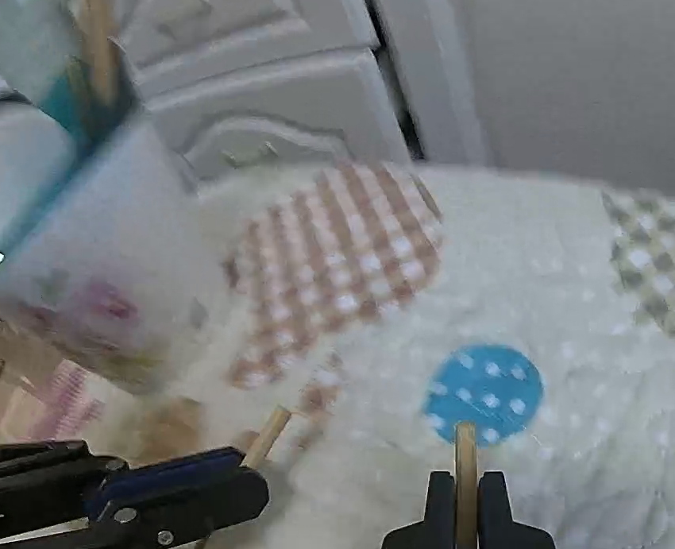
Q: 130 millimeters — is the point at column 258, row 183 closer than that to the camera?
A: No
Q: does the point at column 264, row 184 sit further than 100 millimeters away from the lens
A: Yes
Q: Could you estimate how far the point at column 427, row 81 is from the camera? Reply in plain English.
A: The camera depth at the point at column 427, row 81 is 480 millimeters.
Q: How much distance separates the camera from the point at column 457, row 280? Reply in plain English.
A: Measured from the camera, the point at column 457, row 280 is 203 millimeters away.
Q: Distance of the point at column 473, row 403 from the lens? Reply in plain English.
A: The z-distance from the camera to the point at column 473, row 403 is 163 millimeters.
Q: How much farther away does the point at column 176, row 20 sit than the point at column 166, row 253? Reply in plain English.
A: Along the viewing axis, the point at column 176, row 20 lies beyond the point at column 166, row 253 by 320 millimeters.
Q: Length of the straight line joining the point at column 457, row 280 and the point at column 258, row 183? Reply in plain English.
A: Between the point at column 457, row 280 and the point at column 258, row 183, the distance is 175 millimeters.
